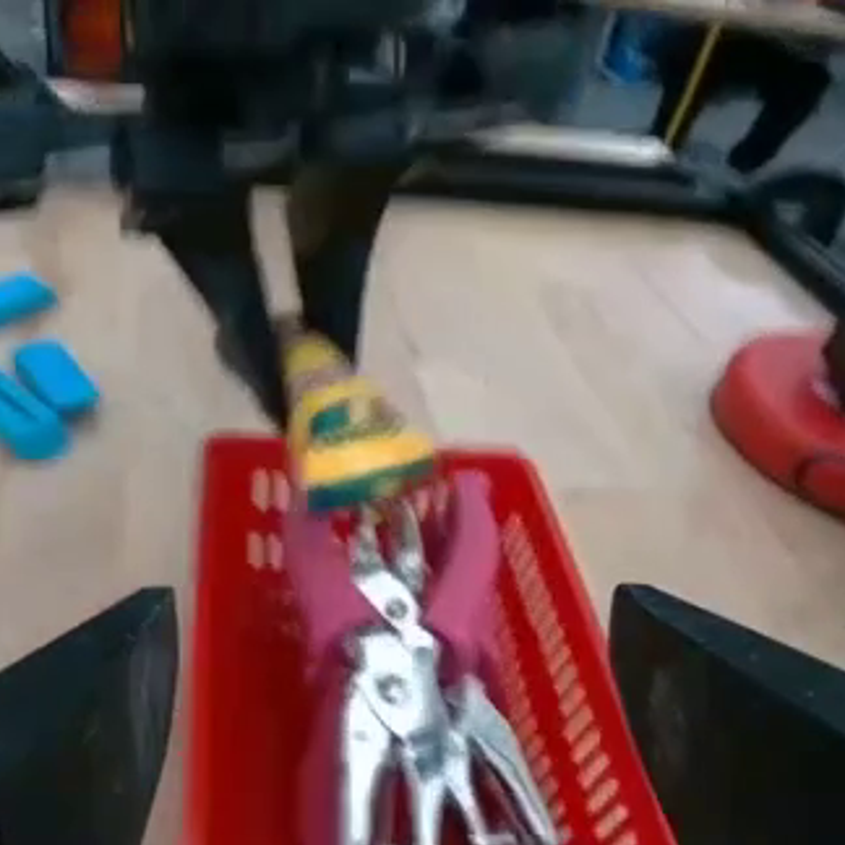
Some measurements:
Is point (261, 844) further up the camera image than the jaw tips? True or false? false
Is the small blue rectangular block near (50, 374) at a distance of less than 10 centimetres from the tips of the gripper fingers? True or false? false
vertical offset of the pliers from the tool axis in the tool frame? down: 6.5 centimetres
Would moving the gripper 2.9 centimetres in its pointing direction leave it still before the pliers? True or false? true
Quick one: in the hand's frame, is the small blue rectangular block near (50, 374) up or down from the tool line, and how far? down: 3.4 centimetres
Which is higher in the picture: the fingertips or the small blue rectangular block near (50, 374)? the small blue rectangular block near (50, 374)
